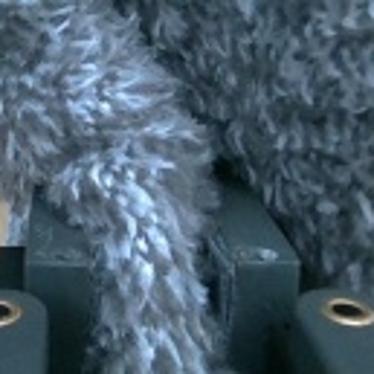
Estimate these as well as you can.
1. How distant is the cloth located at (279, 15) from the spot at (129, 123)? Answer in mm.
24mm
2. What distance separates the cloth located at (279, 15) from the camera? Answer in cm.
8.6cm
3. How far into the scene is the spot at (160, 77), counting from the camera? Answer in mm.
86mm
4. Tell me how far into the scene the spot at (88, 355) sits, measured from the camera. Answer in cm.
7.7cm
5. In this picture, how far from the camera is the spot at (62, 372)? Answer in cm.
7.6cm
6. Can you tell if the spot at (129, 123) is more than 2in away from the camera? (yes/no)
Yes
